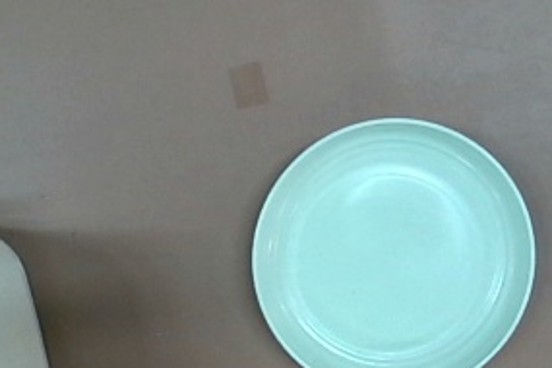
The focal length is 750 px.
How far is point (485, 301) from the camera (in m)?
0.545
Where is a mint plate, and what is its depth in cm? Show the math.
Location: (392, 254)
Opposite edges: (252, 258), (535, 258)
Apparent size = 535 − 252 = 283 px
Physical size ≈ 20.1 cm
Distance from the camera = focal length × physical size ÷ apparent size = 750 × 20.1 ÷ 283 = 53.3 cm
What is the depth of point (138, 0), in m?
0.532
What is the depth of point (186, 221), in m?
0.553
